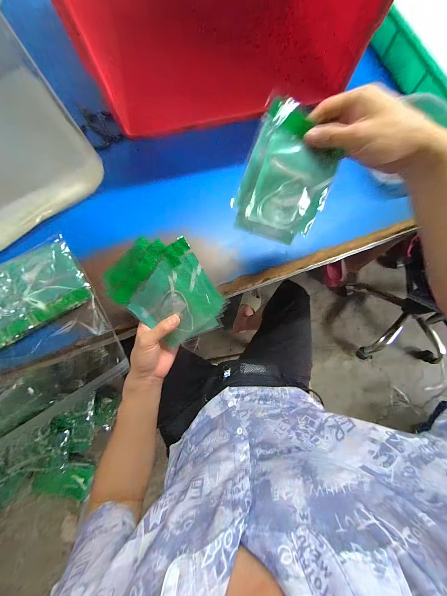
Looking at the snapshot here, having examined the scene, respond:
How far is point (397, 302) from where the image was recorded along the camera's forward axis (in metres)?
1.065

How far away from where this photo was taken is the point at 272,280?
1.500 ft

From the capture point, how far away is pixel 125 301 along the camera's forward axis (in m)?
0.341

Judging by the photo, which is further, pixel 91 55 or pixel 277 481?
pixel 91 55

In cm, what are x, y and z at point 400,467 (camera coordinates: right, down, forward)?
(18.6, 17.7, 22.0)

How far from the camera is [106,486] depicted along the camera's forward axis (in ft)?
1.109

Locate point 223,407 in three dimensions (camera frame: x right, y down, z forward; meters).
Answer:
(0.000, 0.236, 0.451)

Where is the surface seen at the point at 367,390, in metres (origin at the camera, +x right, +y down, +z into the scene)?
(0.721, 0.465, 1.052)

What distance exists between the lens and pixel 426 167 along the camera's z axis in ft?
0.783

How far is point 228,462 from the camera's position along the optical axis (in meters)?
0.286

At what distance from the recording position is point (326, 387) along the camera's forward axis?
1.039m

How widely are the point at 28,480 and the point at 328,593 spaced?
141.4cm

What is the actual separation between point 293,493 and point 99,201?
2.008 feet

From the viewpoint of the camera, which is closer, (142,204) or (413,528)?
(413,528)

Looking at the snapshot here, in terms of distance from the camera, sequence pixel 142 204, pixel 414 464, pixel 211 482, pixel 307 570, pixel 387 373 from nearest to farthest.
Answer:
pixel 307 570, pixel 414 464, pixel 211 482, pixel 142 204, pixel 387 373

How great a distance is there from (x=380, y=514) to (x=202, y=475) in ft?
0.627

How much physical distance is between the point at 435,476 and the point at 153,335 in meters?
0.347

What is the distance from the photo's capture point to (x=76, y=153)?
0.438 m

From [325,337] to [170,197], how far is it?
97.2 cm

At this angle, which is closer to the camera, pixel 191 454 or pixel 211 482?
pixel 211 482

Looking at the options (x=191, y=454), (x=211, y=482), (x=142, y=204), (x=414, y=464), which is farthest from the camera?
(x=142, y=204)

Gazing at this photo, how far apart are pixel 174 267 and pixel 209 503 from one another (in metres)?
0.288

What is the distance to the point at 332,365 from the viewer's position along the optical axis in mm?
1052
